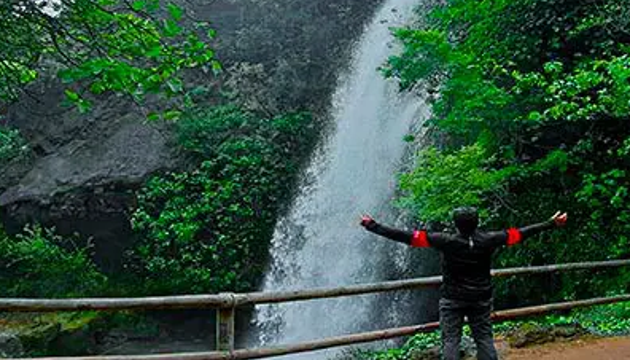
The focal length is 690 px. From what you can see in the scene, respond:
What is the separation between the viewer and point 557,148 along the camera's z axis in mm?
13073

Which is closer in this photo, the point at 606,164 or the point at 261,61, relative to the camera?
the point at 606,164

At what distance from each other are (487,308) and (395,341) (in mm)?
8038

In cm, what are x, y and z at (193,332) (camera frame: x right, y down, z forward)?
(-268, 339, 1598)

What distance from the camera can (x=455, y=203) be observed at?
11.4 metres

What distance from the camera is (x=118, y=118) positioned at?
64.6ft

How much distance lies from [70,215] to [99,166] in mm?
1450

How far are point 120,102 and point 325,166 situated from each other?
6.38 meters

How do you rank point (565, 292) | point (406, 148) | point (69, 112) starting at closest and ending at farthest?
point (565, 292), point (406, 148), point (69, 112)

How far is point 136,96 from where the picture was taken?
18.9 ft

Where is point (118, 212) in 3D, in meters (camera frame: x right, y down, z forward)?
(-4.85, 0.80, 17.87)

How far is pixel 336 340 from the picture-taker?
5.54 meters

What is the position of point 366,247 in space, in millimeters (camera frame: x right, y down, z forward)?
(1192, 1529, 15690)

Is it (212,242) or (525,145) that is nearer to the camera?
(525,145)

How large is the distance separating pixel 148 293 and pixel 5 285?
10.3ft

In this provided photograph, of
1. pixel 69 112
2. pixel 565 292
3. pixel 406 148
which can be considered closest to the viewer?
pixel 565 292

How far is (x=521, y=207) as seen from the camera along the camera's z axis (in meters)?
13.2

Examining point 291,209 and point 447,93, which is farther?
point 291,209

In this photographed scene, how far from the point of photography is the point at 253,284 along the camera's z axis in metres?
17.6

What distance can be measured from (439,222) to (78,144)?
34.7ft

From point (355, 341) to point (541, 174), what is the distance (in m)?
8.67

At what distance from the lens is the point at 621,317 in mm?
9729

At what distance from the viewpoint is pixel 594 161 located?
12887mm
